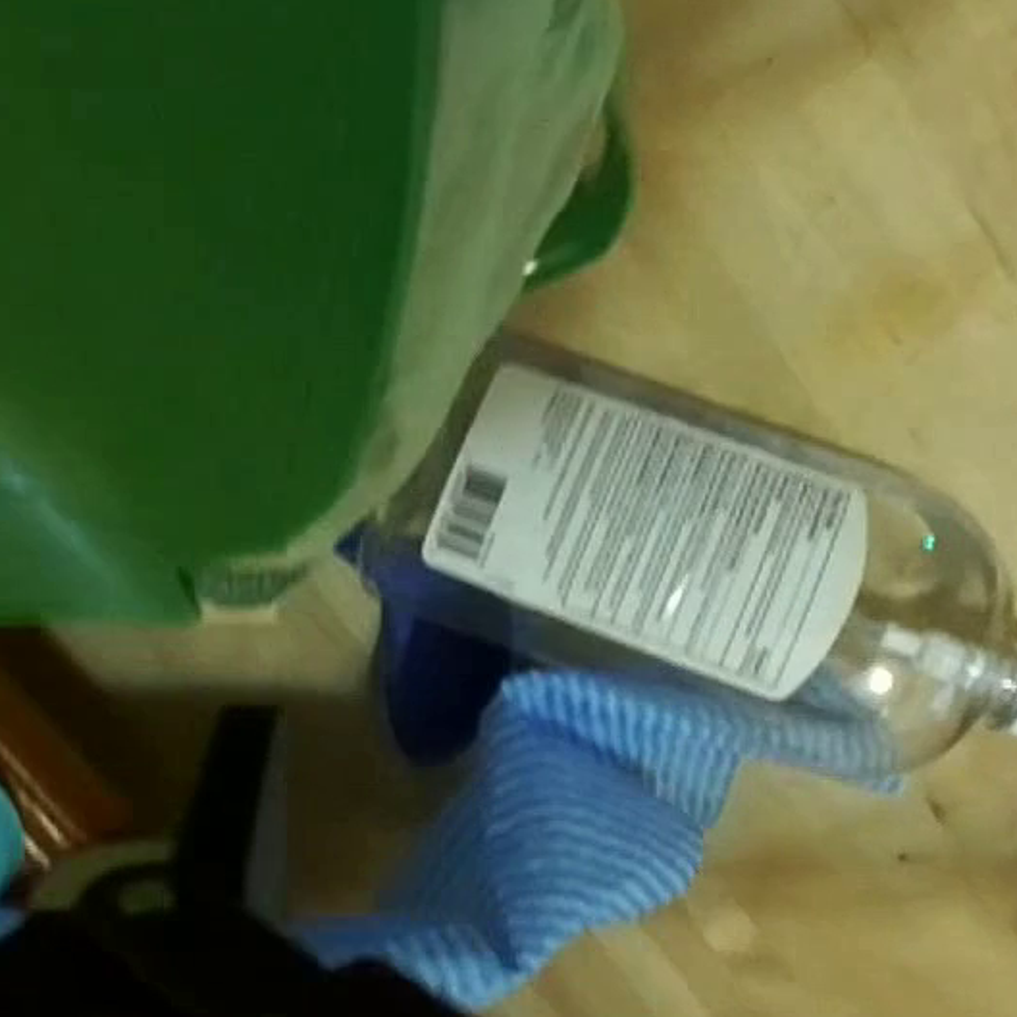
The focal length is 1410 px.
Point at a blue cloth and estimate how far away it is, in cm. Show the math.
Position in the image: (563, 844)
Opposite edges: (506, 678), (634, 918)
Apparent size = sqrt((634 - 506)^2 + (918 - 678)^2) = 272 px
Actual size ≈ 9.3 cm
Depth = focal length * actual size / apparent size = 1410 * 9.3 / 272 = 48.2 cm
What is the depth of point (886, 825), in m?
0.54
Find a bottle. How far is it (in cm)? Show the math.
Position in the image: (640, 536)
Opposite edges: (714, 693), (805, 437)
Apparent size = sqrt((805 - 714)^2 + (693 - 437)^2) = 272 px
Actual size ≈ 9.0 cm
Depth = focal length * actual size / apparent size = 1410 * 9.0 / 272 = 46.7 cm
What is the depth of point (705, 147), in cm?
43.5
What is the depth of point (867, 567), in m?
0.45
